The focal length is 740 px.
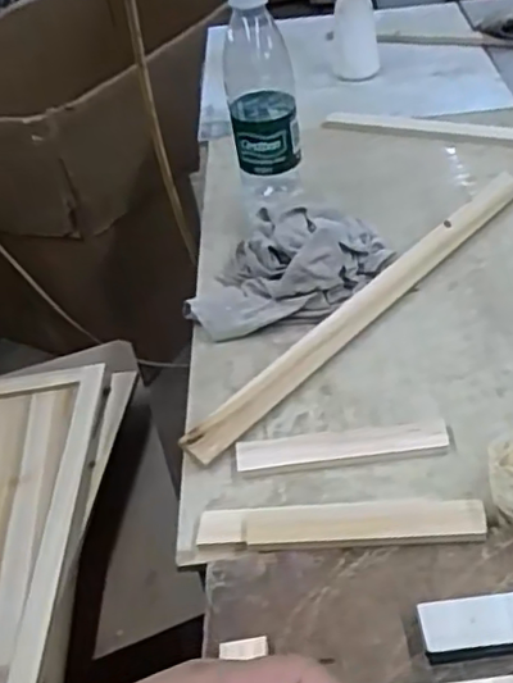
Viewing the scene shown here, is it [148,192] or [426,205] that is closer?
[426,205]

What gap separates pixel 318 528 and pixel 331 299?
0.778 feet

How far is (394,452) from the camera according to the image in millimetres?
535

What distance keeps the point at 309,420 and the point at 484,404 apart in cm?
13.8

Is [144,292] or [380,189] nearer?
[380,189]

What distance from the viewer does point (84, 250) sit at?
1476 mm

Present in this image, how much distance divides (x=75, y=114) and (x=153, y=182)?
0.220 meters

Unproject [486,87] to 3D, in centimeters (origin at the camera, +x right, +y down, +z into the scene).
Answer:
(29.8, -32.5, 95.4)

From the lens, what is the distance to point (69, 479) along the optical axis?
0.886 metres

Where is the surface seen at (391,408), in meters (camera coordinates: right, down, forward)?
(0.107, 0.053, 0.570)

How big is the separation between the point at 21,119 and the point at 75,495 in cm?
71.6

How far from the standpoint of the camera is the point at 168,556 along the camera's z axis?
3.065 ft

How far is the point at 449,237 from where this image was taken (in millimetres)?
702

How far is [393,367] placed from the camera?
0.608m

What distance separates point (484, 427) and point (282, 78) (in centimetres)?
38.6

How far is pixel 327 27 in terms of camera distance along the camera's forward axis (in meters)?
1.123

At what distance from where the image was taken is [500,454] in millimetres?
488

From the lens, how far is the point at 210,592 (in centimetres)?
47.1

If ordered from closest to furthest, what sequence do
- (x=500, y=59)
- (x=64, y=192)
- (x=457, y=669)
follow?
1. (x=457, y=669)
2. (x=500, y=59)
3. (x=64, y=192)

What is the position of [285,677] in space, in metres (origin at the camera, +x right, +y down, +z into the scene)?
(0.012, 0.139, 0.297)

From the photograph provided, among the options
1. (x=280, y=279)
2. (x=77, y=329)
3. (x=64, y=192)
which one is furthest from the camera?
(x=77, y=329)

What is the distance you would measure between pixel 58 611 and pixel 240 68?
0.574 metres

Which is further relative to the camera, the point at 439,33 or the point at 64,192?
the point at 64,192
